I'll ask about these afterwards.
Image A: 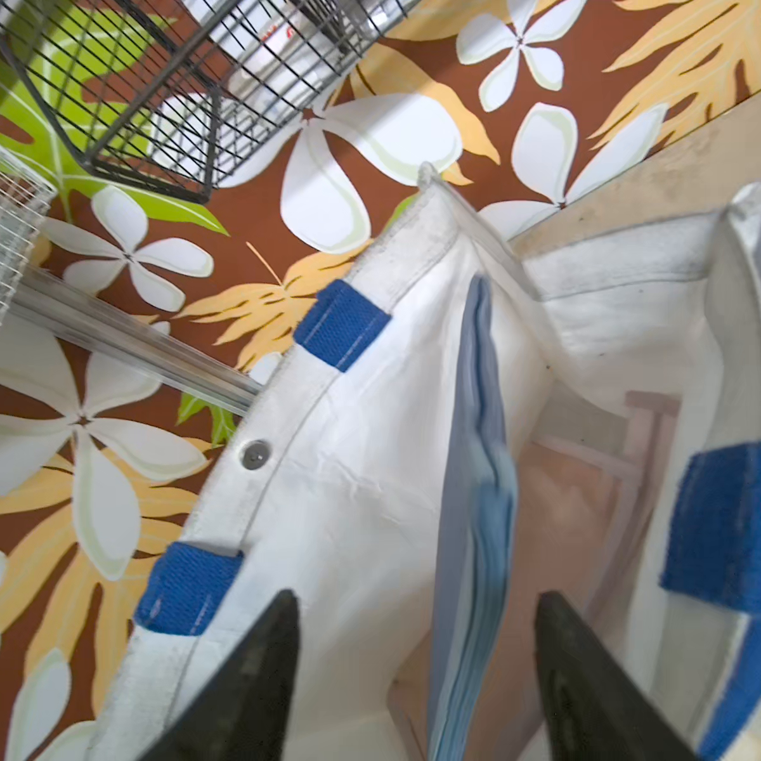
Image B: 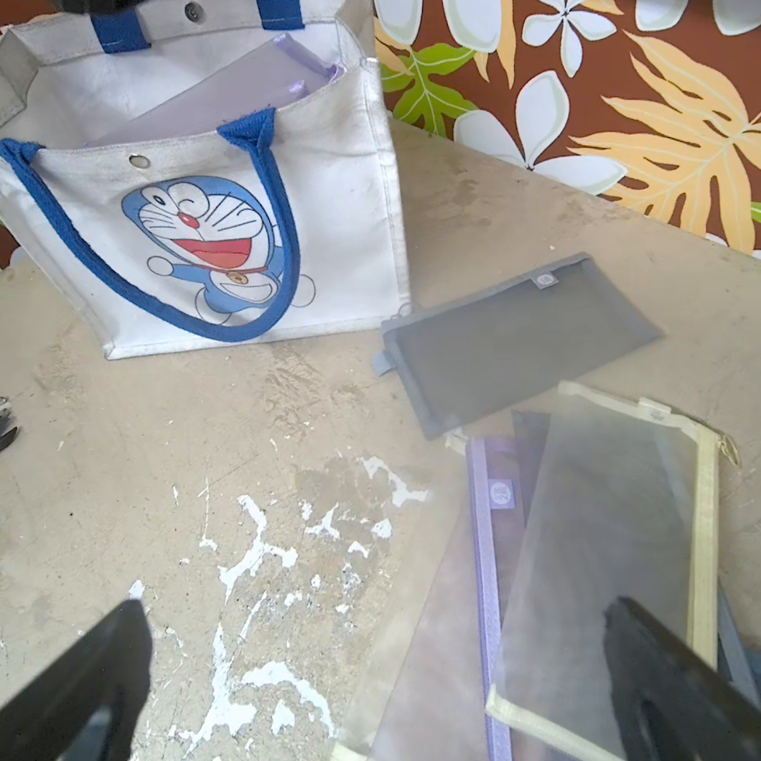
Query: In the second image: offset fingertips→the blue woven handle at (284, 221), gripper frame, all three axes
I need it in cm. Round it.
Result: Left: 6 cm, up: 1 cm, forward: 27 cm.
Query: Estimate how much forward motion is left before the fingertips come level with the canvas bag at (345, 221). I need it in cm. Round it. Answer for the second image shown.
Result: 33 cm.
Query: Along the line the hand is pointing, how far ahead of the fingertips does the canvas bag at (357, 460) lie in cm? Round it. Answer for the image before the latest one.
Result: 15 cm.
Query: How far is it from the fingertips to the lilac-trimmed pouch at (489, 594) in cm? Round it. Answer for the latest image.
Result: 25 cm.
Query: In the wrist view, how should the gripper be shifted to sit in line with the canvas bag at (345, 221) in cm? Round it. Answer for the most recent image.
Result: Left: 3 cm, up: 0 cm.
